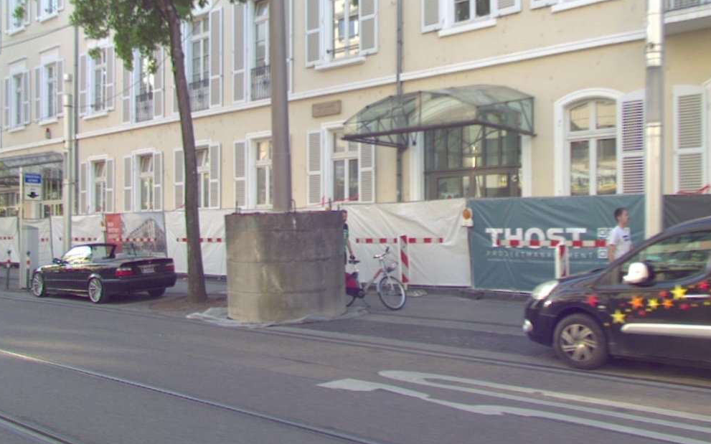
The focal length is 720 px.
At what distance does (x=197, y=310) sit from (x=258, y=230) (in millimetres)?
3102

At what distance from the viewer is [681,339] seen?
7.27 m

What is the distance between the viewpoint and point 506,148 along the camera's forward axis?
15118mm

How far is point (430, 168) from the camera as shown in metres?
16.3

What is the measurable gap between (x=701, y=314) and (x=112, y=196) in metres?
21.1

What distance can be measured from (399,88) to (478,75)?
207 centimetres

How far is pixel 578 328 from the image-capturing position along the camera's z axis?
8290 mm

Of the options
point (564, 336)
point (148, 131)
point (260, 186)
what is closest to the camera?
point (564, 336)

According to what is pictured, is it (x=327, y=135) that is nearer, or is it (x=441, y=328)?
(x=441, y=328)

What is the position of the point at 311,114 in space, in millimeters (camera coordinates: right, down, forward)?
(-1131, -2704, 18487)

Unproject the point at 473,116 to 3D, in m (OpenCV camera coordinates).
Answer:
(2.09, -1.84, 12.85)

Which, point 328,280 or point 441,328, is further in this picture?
point 328,280

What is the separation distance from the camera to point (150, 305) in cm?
1536

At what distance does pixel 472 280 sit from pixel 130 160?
46.2 feet

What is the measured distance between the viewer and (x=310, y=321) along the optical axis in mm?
12141

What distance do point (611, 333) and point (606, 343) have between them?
0.13 meters

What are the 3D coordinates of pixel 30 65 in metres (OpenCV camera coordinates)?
(-13.27, -6.20, 28.85)

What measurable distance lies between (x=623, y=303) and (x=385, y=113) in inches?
322

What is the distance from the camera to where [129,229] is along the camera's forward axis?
73.6 ft

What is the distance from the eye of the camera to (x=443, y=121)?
13.2 meters

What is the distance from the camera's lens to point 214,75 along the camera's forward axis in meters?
21.0

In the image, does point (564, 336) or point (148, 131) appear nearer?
point (564, 336)

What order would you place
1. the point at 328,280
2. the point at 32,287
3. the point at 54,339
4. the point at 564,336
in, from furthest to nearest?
the point at 32,287, the point at 328,280, the point at 54,339, the point at 564,336
